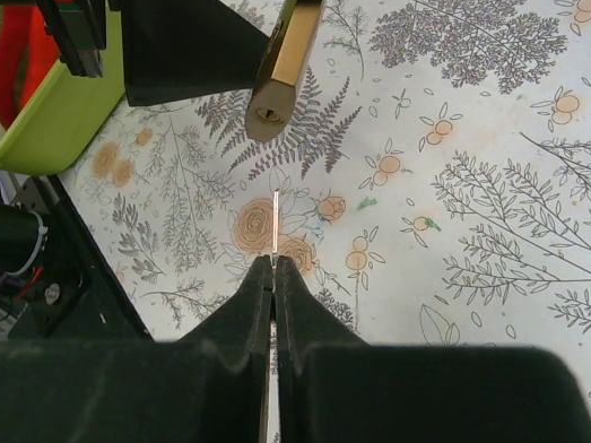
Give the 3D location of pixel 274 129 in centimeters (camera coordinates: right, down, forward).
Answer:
(-0.9, -3.7, 17.5)

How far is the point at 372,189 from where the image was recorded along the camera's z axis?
26.8 centimetres

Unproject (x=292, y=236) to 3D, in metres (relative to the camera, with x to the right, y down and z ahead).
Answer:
(-0.002, 0.010, 0.287)

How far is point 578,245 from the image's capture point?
0.20m

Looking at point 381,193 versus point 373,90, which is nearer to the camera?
point 381,193

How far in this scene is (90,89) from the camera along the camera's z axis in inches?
16.11

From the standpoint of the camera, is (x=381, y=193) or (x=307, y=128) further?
(x=307, y=128)

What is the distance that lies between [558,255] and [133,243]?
0.30 meters

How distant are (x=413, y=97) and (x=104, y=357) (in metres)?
0.27

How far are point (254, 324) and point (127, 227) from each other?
321mm

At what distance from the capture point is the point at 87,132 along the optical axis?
44.1cm

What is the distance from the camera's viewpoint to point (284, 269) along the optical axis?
0.430ft

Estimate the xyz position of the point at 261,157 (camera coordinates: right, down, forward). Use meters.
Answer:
(-0.025, -0.047, 0.323)

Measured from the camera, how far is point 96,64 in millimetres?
178

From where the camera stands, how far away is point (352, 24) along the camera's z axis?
0.32 meters

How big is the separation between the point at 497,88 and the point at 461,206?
71 millimetres

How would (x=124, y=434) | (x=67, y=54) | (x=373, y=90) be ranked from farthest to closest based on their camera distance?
(x=373, y=90)
(x=67, y=54)
(x=124, y=434)

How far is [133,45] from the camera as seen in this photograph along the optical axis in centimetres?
19.3

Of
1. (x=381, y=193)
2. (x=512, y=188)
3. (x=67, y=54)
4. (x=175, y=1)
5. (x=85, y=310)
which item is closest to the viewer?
(x=67, y=54)

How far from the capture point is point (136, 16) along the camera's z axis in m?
0.19

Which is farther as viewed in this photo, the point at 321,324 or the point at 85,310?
the point at 85,310

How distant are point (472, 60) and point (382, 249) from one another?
0.404 ft

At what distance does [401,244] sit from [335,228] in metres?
0.04
